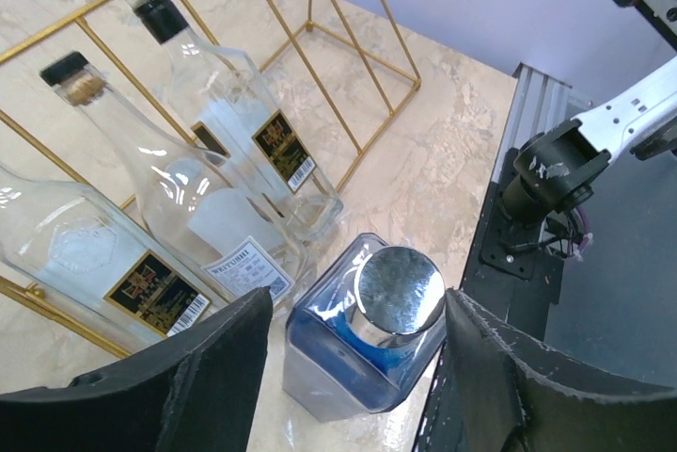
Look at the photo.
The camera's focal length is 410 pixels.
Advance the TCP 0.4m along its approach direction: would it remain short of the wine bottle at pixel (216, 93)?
No.
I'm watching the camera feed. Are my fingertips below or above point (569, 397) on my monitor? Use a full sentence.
The fingertips appear above point (569, 397) in the picture.
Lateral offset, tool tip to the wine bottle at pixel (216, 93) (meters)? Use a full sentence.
With respect to the gripper tips, the lateral displacement of the wine bottle at pixel (216, 93) is 0.127m left.
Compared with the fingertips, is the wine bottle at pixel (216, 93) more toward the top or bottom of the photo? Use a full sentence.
The wine bottle at pixel (216, 93) is nearer the top of the photo than the fingertips.
